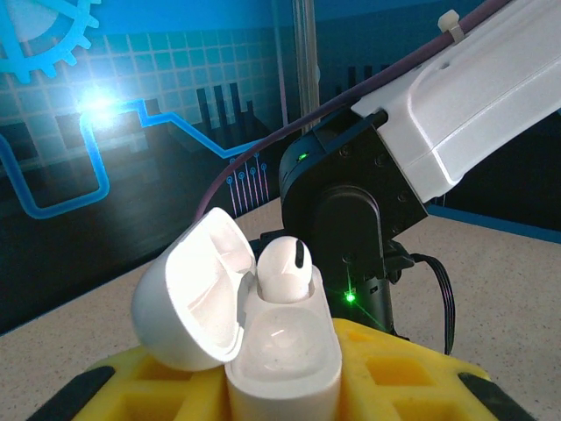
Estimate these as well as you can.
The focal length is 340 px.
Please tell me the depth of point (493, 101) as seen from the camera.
approx. 157 mm

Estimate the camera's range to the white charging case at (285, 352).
approx. 63 mm

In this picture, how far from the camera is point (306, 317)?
approx. 73 mm

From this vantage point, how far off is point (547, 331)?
approx. 417 mm

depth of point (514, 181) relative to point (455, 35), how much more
approx. 491 mm

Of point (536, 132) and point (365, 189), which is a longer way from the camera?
point (536, 132)

